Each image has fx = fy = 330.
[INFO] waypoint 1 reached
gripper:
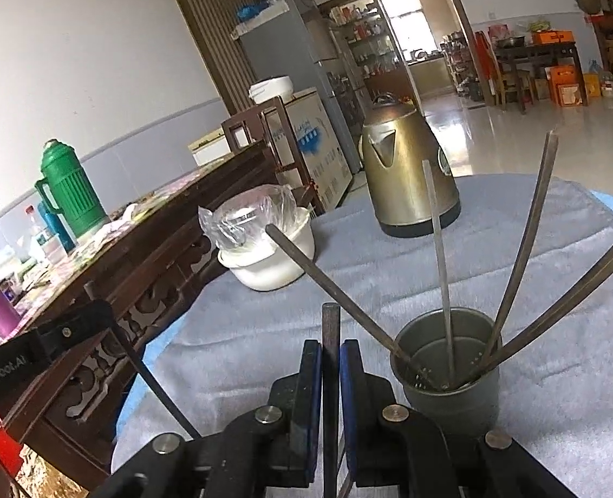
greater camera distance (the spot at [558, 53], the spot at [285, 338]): spot at [558, 53]
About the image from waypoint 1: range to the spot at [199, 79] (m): 2.21
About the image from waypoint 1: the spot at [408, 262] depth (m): 0.49
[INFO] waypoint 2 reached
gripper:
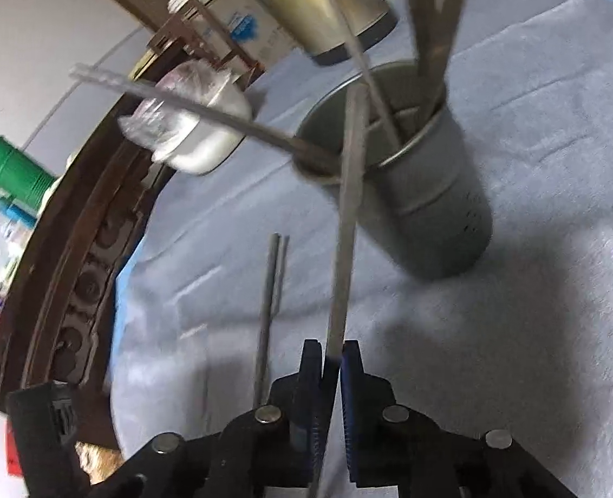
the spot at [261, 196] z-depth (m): 0.36
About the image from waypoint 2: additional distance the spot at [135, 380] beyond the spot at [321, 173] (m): 0.21
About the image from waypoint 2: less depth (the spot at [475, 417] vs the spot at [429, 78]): spot at [429, 78]
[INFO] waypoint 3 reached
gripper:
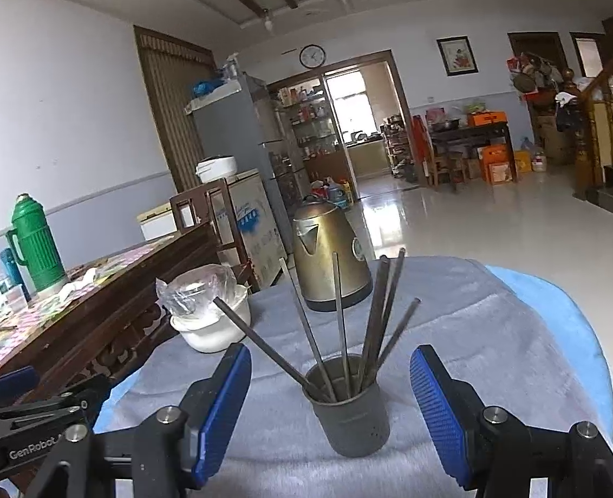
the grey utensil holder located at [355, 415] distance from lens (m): 0.30
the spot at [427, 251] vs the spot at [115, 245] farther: spot at [427, 251]
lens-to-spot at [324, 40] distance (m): 4.10
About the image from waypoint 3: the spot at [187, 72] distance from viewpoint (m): 3.08
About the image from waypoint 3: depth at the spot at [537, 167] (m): 3.59
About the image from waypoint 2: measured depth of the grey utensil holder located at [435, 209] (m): 0.14
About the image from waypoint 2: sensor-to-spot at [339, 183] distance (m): 0.12
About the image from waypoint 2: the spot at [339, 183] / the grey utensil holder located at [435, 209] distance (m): 0.05
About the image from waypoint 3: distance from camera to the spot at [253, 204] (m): 2.57
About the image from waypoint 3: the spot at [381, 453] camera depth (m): 0.31
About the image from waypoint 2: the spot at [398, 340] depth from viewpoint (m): 0.18
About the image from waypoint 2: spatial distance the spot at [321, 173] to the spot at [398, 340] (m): 0.10
